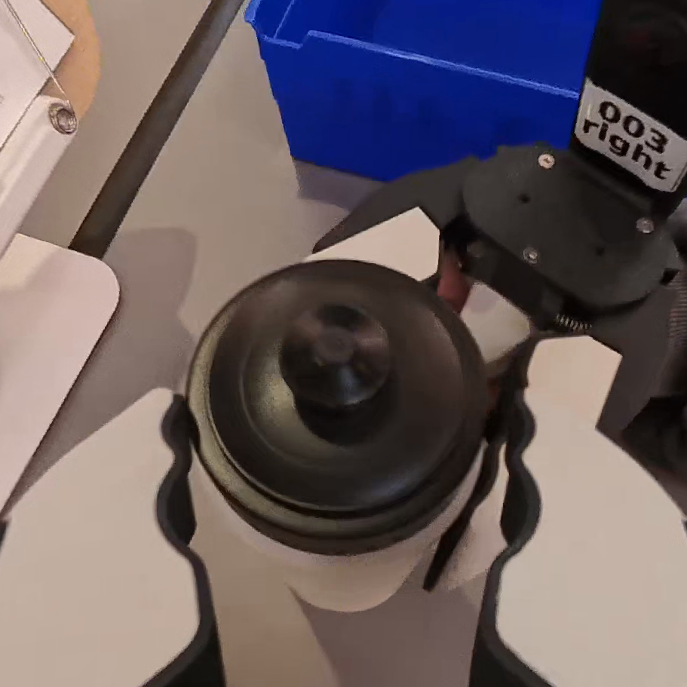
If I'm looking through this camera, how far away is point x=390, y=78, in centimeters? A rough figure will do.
Depth: 34 centimeters.
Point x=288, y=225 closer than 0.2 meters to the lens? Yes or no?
no
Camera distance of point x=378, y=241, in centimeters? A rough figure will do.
Somewhere near 20 centimeters.
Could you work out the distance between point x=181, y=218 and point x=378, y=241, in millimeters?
Around 242 millimeters.
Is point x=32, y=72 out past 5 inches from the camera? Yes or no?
yes
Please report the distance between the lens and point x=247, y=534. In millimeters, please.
Its depth is about 130 millimeters.
